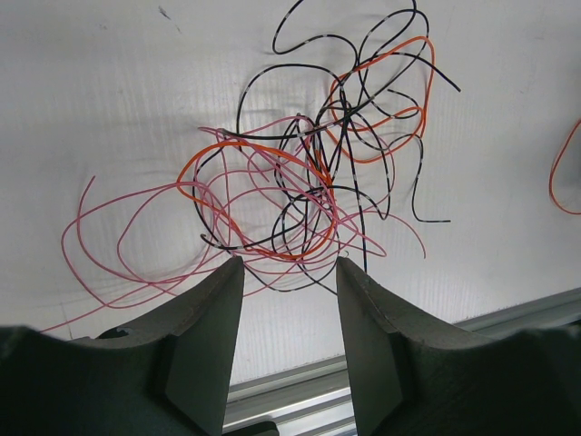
Estimate, in the real 3D scene, the distance from the surface at [62, 129] to the surface at [551, 272]. I need it in inches. A rough figure will do. Answer in JSON. Answer: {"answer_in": 19}
How do the surface at [174, 127] and the surface at [138, 322] compare, which is closer to the camera? Answer in JSON. Answer: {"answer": "surface at [138, 322]"}
Can you measure the surface at [174, 127] to the surface at [509, 233]? I need it in inches. A rough figure will do. Answer in JSON. Answer: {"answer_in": 13}
Distance of the surface at [489, 410] from camera < 0.77 inches? Answer in JSON. Answer: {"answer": false}
Depth reading at the surface at [62, 129]? I need it in inches. A rough figure will do. Answer in JSON. Answer: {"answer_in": 8}
Which is more close to camera, the surface at [551, 272] or the surface at [447, 96]? Answer in JSON. Answer: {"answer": "surface at [447, 96]"}
If I drew a straight line from the surface at [447, 96] to the surface at [489, 410], how long would it be? I need it in inches. A rough figure will do. Answer in JSON. Answer: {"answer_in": 11}
